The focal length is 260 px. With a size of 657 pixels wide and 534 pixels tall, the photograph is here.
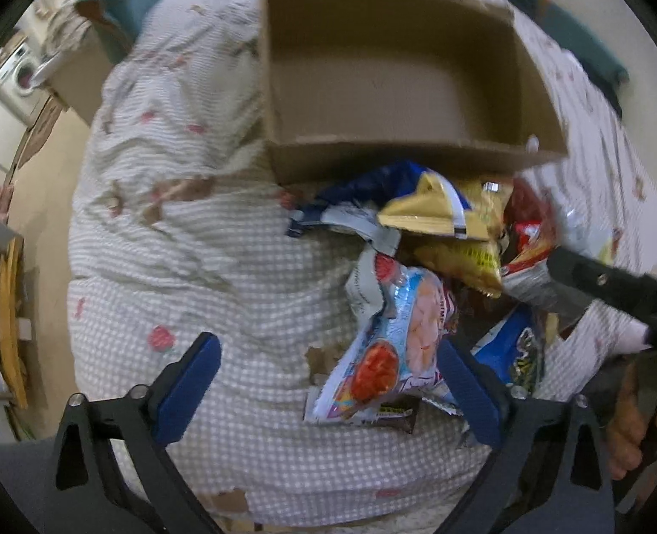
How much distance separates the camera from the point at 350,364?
13.9 centimetres

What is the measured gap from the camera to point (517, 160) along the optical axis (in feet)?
0.546

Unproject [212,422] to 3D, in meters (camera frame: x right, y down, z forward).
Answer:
(-0.086, 0.116, 0.157)

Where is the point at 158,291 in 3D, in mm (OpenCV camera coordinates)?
(-142, 21, 187)

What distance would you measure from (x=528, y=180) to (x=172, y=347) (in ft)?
1.337

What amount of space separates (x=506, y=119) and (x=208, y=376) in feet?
1.218

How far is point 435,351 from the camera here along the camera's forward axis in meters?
0.142

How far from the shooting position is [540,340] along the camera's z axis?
0.467ft

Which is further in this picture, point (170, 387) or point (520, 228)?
point (520, 228)

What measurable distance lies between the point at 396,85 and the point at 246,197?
0.201 m

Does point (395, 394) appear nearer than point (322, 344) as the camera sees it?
Yes

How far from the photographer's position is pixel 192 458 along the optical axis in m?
0.128

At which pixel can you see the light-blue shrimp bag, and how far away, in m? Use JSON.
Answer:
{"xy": [394, 342], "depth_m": 0.133}

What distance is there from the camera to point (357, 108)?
22.6cm

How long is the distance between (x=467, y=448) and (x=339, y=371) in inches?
6.07

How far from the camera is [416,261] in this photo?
0.164 meters

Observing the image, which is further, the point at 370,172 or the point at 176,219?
the point at 176,219

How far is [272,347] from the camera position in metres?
0.185
